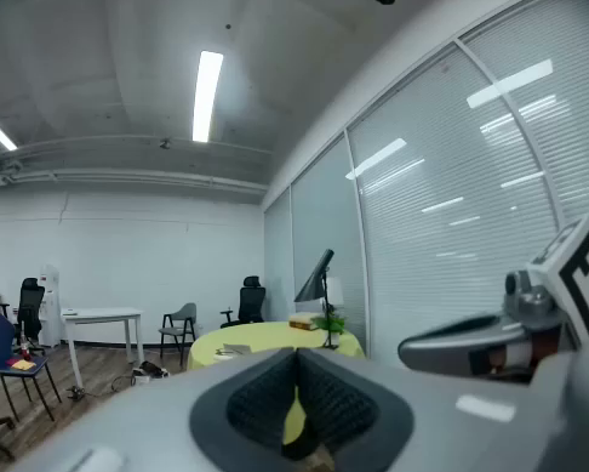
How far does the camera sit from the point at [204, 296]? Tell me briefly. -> Around 2.79 m.
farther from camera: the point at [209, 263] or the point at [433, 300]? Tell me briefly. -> That's the point at [209, 263].
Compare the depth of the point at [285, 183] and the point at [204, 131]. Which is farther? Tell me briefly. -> The point at [285, 183], by depth.
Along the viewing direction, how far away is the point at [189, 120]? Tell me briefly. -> Maybe 2.63 m.
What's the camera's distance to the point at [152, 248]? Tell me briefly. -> It's 2.59 m away.
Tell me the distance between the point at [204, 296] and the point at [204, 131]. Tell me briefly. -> Looks like 2.50 m.
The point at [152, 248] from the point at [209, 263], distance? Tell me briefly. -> Around 1.02 m.
